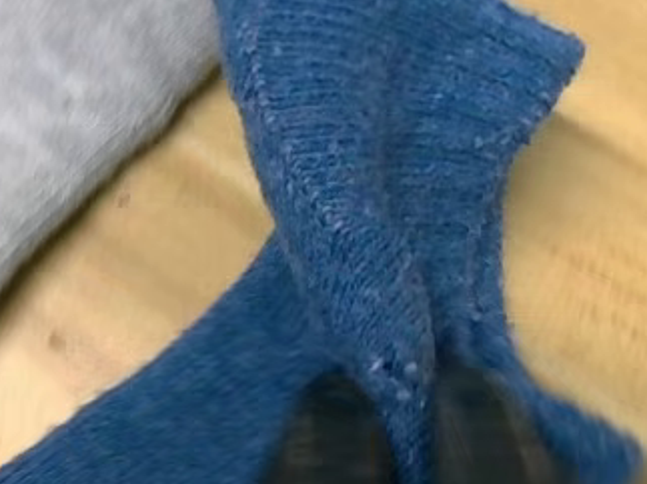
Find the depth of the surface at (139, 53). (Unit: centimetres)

12.4

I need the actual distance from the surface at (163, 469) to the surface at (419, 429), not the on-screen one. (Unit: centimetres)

3.4

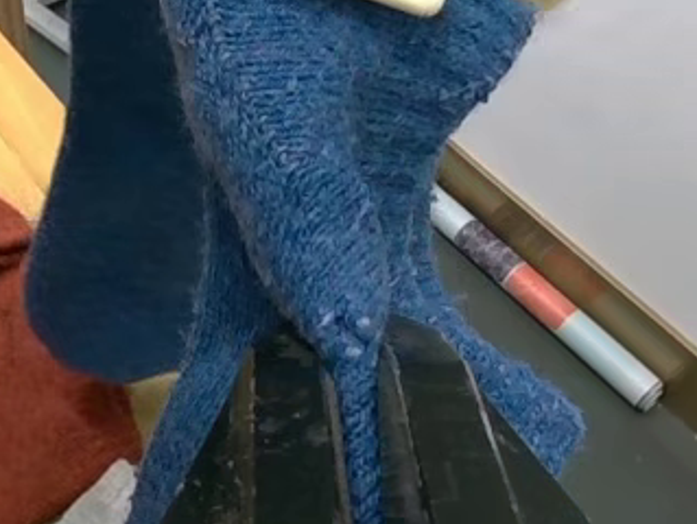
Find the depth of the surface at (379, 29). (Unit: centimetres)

10.8

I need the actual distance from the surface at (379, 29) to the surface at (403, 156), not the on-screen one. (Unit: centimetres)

1.7

